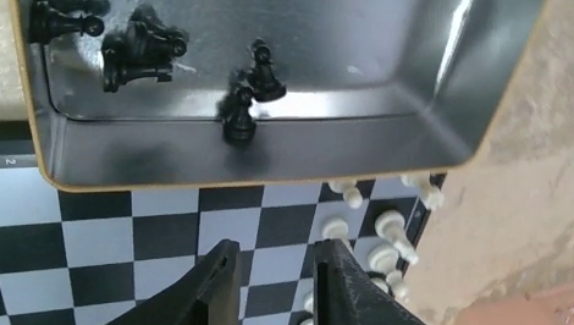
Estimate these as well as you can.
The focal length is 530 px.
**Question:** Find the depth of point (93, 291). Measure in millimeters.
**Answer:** 282 mm.

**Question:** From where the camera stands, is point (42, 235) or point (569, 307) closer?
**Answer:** Point (42, 235).

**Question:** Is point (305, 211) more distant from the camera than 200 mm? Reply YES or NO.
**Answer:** YES.

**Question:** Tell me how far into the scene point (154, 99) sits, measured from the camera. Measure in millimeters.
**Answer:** 236 mm.

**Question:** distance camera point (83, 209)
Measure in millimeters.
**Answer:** 247 mm.

